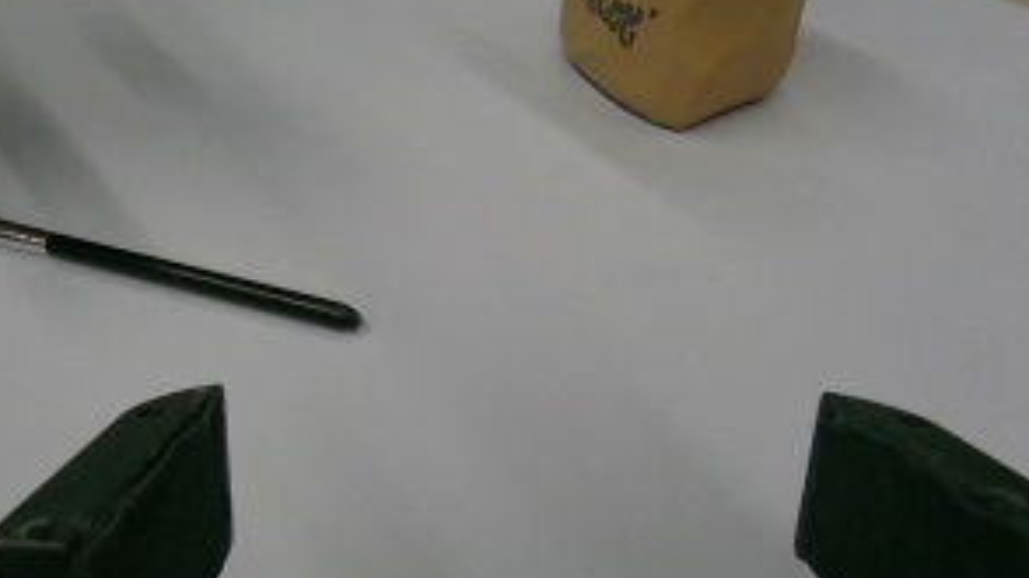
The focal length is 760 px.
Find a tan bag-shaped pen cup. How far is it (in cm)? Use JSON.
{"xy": [680, 19], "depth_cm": 23.7}
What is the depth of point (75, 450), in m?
0.194
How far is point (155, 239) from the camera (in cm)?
24.3
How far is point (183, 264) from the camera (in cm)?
23.0
